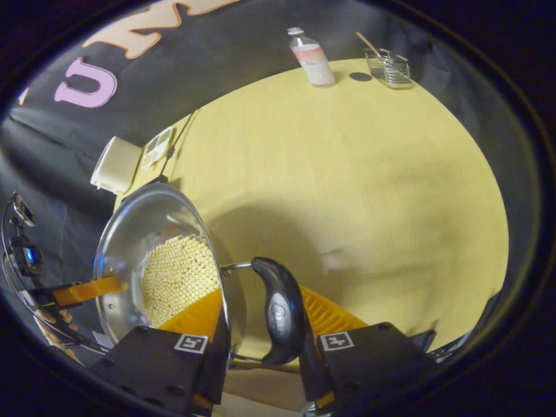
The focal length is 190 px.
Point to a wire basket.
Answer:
[387, 68]

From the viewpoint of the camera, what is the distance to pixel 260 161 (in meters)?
0.34

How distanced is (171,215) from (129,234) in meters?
0.10

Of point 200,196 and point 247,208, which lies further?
point 200,196

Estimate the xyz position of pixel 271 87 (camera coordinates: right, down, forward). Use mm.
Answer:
(-6, -372, 401)

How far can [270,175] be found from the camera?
0.32 m

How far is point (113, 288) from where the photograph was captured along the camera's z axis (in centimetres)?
18.1

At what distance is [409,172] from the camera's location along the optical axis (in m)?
0.23

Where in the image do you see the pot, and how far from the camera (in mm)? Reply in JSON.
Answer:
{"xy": [143, 226], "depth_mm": 218}

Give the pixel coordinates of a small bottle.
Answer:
[312,58]

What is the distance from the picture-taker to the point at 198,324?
0.08m

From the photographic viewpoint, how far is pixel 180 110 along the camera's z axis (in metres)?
0.49

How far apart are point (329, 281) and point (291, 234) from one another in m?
0.10

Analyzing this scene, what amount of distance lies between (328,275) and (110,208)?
108.9cm

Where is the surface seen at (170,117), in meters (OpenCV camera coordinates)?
(-0.373, -0.379, 0.508)

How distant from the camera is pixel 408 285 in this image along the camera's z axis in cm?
18.5

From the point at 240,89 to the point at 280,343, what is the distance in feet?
2.10

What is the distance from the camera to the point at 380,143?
0.26m

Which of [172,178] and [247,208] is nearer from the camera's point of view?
[247,208]

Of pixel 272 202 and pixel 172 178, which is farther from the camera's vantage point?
pixel 172 178
